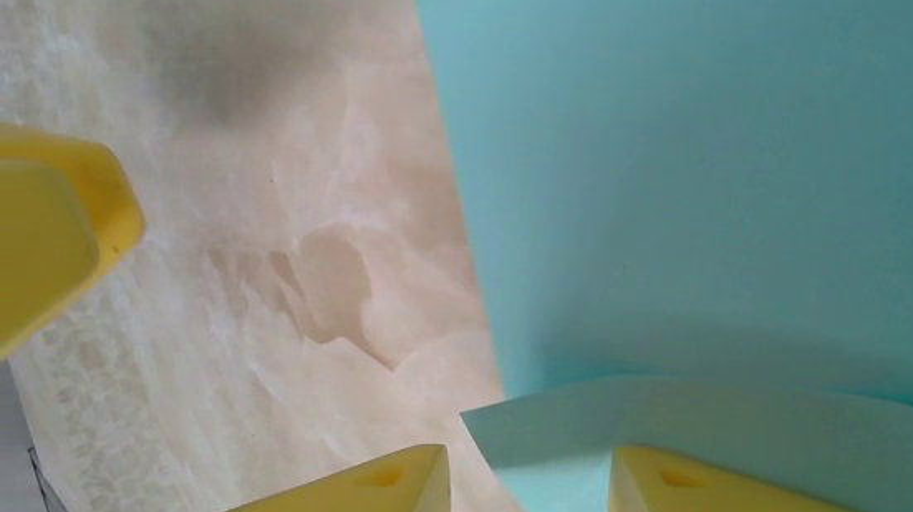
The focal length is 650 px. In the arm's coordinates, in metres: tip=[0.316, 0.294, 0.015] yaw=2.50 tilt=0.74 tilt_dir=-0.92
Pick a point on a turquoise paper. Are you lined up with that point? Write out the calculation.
Turquoise paper: pixel (746, 60)
Where the gripper would land if lowered straight down: (535, 474)
Gap right in the image ≈ 0.024 m
Gap up in the image ≈ 0.058 m
Image right, in the arm's axes = (cos(yaw), sin(yaw)) = (cos(2.50), sin(2.50)) = (-0.801, 0.598)
Image up, in the arm's axes = (-sin(yaw), cos(yaw)) = (-0.598, -0.801)
Move = gap right · image right + gap up · image up = 0.024 · (-0.801, 0.598) + 0.058 · (-0.598, -0.801) = (-0.054, -0.032) m
Goal = tip + move = (0.316, 0.294) + (-0.054, -0.032) = (0.262, 0.262) m
Length of the move = √((-0.054)² + (-0.032)²) = 0.063 m
Lined up (within 0.02 m)? 0.063 ≥ 0.02, so no
